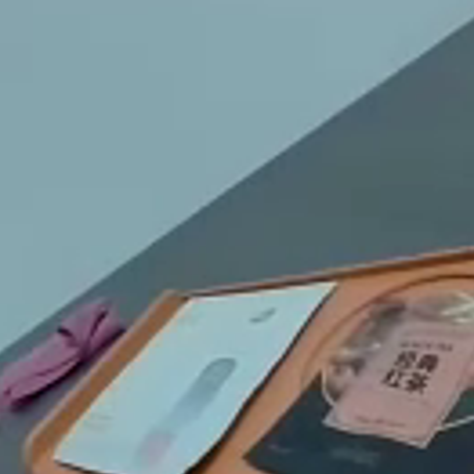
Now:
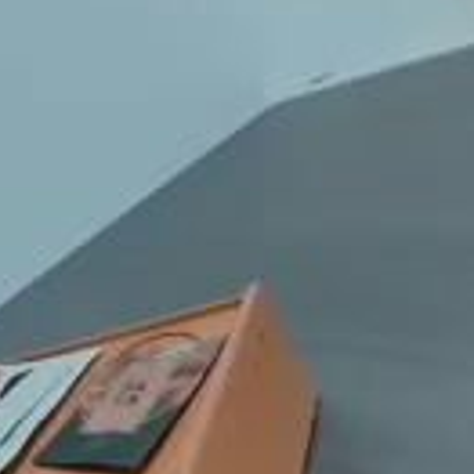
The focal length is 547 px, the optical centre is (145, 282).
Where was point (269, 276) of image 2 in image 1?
out of view
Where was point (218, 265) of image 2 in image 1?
[468, 184]
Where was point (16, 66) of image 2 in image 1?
out of view
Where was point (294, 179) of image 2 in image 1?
out of view
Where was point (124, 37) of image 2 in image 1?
out of view
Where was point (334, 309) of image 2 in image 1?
out of view
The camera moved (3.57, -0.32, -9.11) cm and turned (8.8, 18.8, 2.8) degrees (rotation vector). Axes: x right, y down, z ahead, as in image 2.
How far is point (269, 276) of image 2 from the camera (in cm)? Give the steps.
In image 1: out of view, so can't triangulate
Depth: about 46.8 cm
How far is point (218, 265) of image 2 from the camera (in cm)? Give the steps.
In image 1: (468, 184)
Lens distortion: too large to triangulate
Depth: about 54.9 cm
